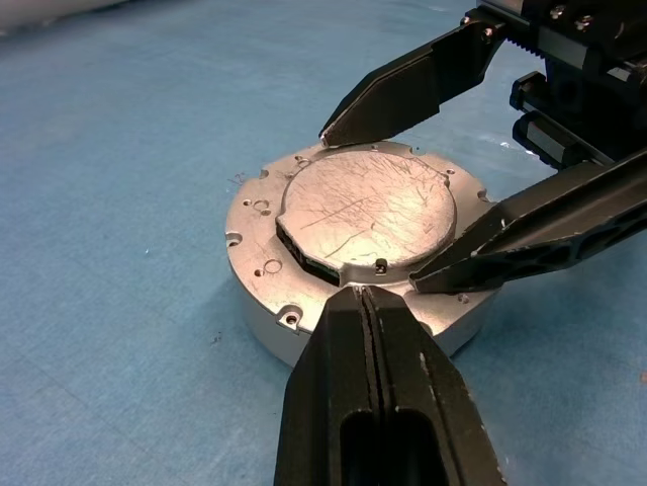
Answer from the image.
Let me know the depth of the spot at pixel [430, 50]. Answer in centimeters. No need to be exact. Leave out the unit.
14
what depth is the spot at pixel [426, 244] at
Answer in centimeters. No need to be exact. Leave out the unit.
12
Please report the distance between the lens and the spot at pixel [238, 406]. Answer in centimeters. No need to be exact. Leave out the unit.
13
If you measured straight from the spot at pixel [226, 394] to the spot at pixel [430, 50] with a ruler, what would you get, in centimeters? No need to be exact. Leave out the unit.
14
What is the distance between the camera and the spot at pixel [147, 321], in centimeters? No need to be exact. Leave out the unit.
16
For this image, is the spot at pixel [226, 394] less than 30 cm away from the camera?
Yes
